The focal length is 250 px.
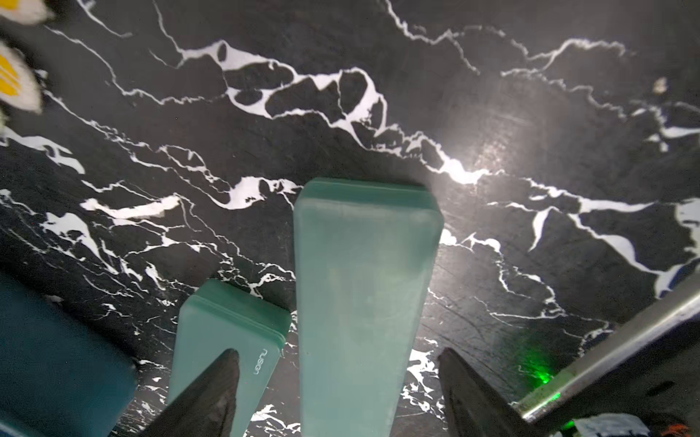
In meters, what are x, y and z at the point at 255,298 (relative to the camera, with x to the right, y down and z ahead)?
(-0.059, 0.051, 0.173)

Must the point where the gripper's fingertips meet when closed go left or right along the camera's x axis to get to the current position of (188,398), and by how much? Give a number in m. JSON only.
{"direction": "left", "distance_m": 0.042}

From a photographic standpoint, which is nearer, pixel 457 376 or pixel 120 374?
pixel 457 376

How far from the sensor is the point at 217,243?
0.522 ft

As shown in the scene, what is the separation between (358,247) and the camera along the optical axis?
115 mm

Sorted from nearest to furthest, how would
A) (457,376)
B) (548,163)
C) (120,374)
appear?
(457,376), (548,163), (120,374)

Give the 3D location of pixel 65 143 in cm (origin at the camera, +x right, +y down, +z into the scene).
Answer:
(-16.2, -4.3, 14.5)

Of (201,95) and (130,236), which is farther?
(130,236)

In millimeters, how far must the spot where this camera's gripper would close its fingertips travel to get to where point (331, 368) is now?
71

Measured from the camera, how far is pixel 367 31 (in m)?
0.10

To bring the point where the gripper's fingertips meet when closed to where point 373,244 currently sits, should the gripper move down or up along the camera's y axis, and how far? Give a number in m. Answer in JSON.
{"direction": "up", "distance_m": 0.041}

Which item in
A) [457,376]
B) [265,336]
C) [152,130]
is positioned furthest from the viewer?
[265,336]

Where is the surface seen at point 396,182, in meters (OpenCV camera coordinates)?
(0.029, -0.018, 0.126)

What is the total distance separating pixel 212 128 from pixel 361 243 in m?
0.10

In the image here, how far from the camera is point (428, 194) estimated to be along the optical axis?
0.377 ft

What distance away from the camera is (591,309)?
0.14 m

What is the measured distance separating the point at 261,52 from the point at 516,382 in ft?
0.81

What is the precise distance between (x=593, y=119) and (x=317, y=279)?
13.9cm

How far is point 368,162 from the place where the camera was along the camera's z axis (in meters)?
0.12

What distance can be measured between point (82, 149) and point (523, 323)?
11.14 inches

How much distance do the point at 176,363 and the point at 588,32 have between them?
0.28 meters

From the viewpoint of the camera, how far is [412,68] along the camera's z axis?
0.10m

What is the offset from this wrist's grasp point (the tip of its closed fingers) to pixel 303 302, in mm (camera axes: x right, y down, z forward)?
(-20, -9, 40)

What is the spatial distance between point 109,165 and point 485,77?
205mm

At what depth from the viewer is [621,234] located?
4.74 inches

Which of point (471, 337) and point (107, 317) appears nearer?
point (471, 337)

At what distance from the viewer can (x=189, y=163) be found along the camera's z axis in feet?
0.45
